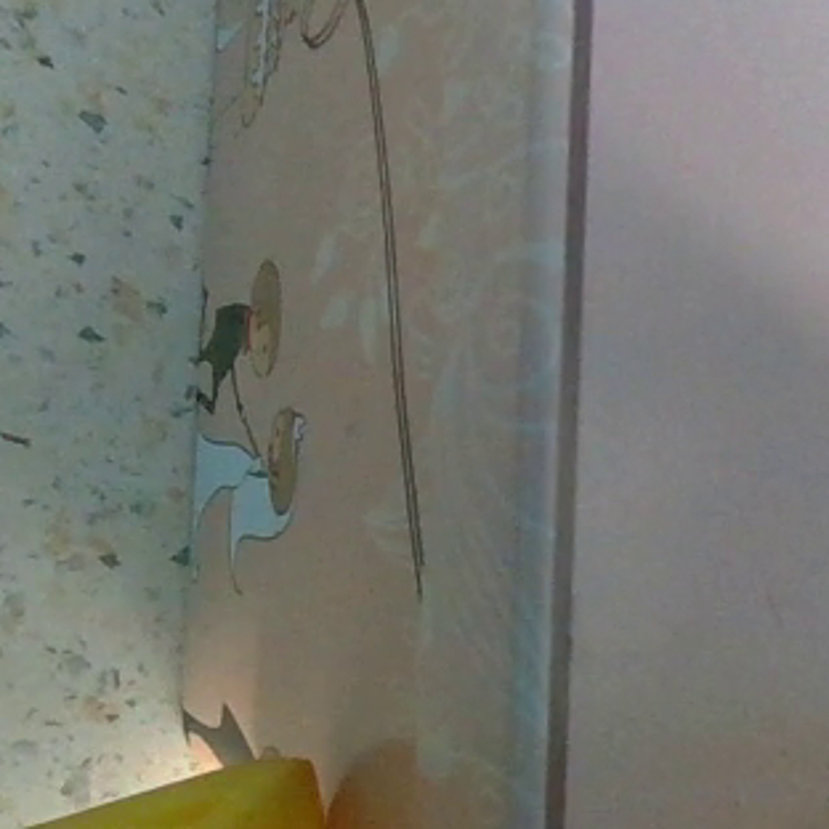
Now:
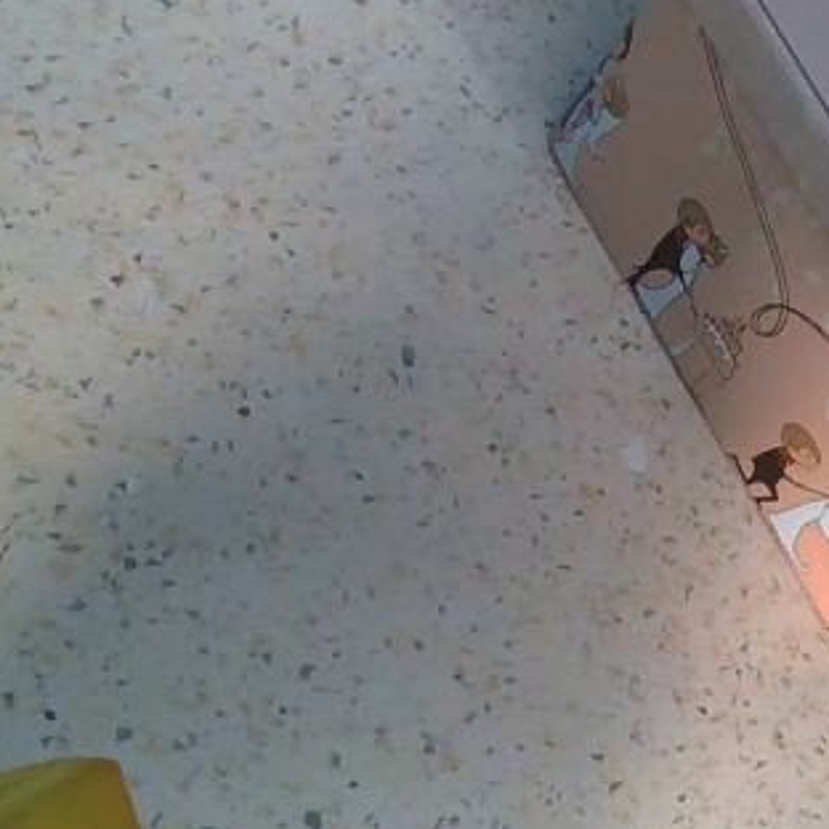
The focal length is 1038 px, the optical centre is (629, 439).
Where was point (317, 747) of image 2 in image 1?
out of view
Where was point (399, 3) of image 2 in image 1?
out of view
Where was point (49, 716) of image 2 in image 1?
out of view
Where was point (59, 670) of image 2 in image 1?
out of view
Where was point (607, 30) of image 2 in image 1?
out of view
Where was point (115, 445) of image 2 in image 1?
out of view
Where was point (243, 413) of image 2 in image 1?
out of view
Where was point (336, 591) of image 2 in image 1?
out of view
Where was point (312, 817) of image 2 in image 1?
out of view
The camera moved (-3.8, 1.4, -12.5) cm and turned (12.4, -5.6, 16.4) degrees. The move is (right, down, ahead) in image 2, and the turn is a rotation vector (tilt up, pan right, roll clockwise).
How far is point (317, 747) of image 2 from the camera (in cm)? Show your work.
Match in image 1: out of view, so can't triangulate
Depth ≈ 20.5 cm
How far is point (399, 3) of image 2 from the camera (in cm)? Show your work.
Match in image 1: out of view, so can't triangulate
Depth ≈ 28.6 cm
